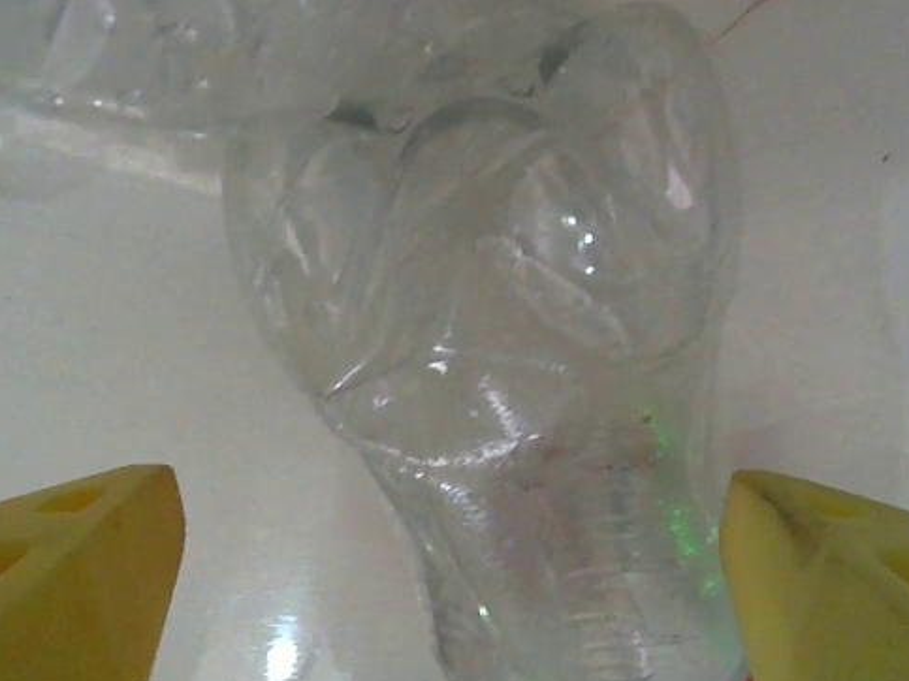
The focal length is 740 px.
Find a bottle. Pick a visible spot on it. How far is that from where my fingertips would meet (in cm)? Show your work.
Where the fingertips would meet: at (454, 503), depth ≈ 9.4 cm
Bottle: at (488, 249), depth ≈ 12.5 cm
Forward = object depth − fingertip depth = 12.5 − 9.4 = 3.1 cm
Right of the fingertips ≈ 0.6 cm
Down from the fingertips ≈ -3.2 cm
Straight-line distance = √(forward² + right² + down²) = √(3.1² + 0.6² + (-3.2)²) = 4.5 cm
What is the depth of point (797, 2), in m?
0.115
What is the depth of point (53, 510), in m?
0.078
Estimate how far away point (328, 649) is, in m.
0.200
